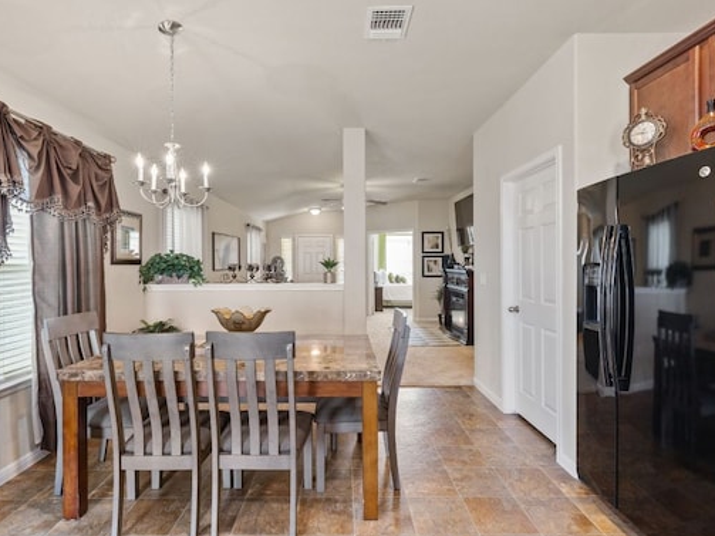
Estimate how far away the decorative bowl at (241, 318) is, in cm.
269.5
